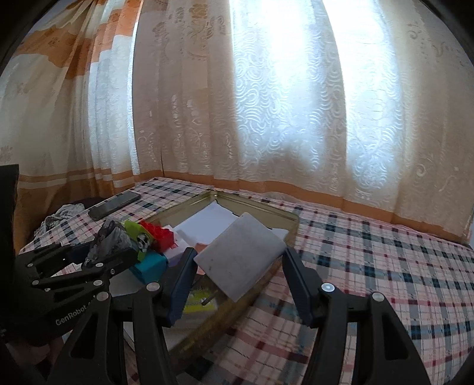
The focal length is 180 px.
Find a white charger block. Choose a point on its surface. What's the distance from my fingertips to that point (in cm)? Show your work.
Where the fingertips would meet: pixel (240, 254), depth ≈ 12.9 cm
White charger block: pixel (237, 258), depth ≈ 10.3 cm
Forward = object depth − fingertip depth = 10.3 − 12.9 = -2.6 cm
Right of the fingertips ≈ -0.2 cm
Down from the fingertips ≈ -0.5 cm
Straight-line distance = √(forward² + right² + down²) = √((-2.6)² + (-0.2)² + (-0.5)²) = 2.7 cm
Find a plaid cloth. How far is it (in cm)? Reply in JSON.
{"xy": [344, 242], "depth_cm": 29.4}
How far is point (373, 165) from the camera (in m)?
0.312
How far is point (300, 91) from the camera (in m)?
0.336
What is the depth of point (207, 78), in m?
0.390
